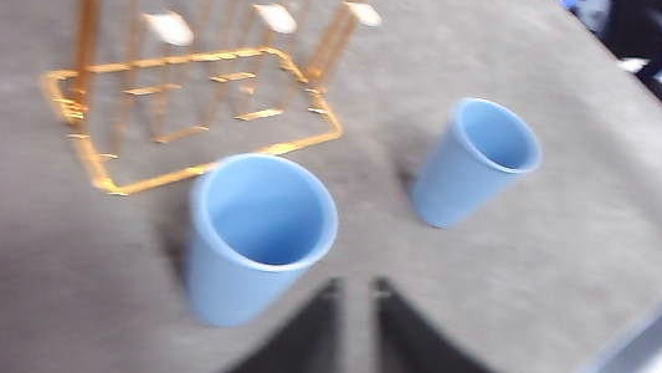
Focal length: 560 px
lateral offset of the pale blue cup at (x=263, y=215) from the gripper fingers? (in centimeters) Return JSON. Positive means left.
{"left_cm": 6.4}
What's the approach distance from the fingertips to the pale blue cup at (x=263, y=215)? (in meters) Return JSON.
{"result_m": 0.240}
